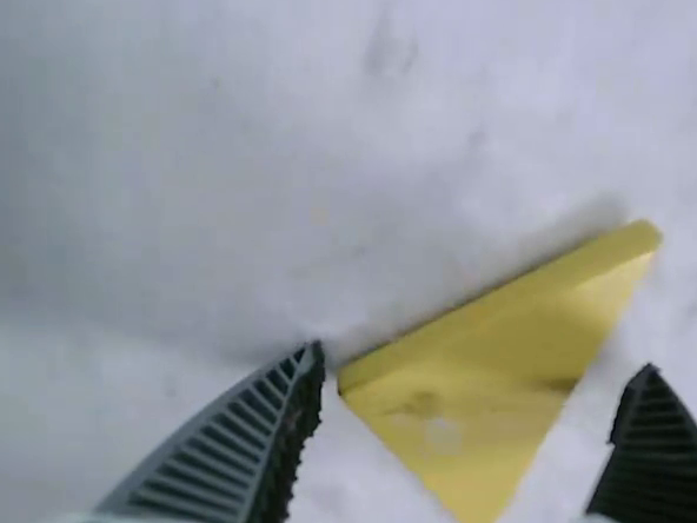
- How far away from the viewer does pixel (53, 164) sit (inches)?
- about 3.6 in
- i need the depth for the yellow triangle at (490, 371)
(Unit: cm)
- about 11.2 cm
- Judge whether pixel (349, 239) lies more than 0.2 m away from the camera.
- no
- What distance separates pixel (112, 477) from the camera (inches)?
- about 5.4 in
